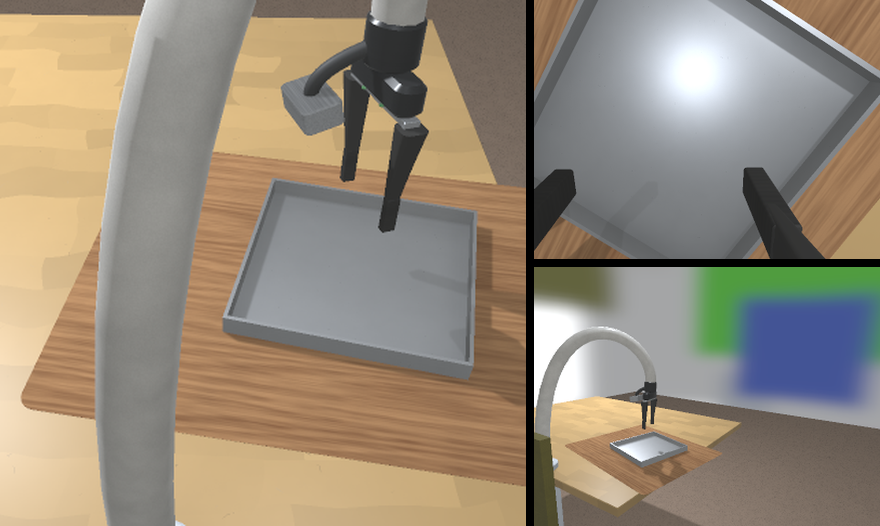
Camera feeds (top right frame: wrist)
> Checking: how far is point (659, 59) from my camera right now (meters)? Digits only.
0.188
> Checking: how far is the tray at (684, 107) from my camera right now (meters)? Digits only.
0.201
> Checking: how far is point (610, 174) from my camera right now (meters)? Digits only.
0.218
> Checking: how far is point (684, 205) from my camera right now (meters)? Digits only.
0.229
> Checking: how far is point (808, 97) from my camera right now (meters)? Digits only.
0.202
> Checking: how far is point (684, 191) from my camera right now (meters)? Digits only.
0.225
